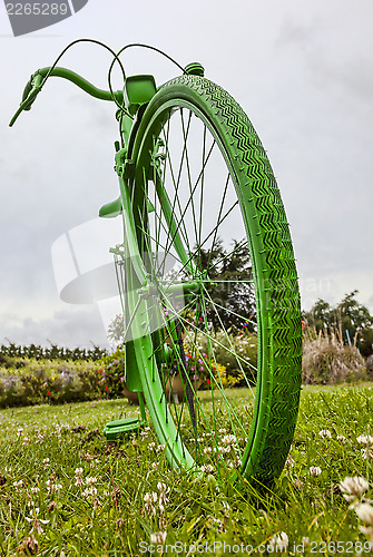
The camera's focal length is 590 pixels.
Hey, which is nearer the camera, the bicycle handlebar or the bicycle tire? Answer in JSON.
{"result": "bicycle tire"}
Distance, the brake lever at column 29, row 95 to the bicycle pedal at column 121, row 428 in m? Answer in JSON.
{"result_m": 0.81}
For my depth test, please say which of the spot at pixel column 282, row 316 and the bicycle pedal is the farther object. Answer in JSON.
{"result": "bicycle pedal"}
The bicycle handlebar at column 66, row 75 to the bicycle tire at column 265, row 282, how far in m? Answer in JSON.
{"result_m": 0.85}
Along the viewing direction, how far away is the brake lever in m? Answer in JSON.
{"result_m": 1.38}
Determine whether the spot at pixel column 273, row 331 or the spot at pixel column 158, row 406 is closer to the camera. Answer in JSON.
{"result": "spot at pixel column 273, row 331"}
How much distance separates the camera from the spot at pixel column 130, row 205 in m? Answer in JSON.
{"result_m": 1.32}
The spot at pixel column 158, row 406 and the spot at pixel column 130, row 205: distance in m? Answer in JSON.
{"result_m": 0.44}
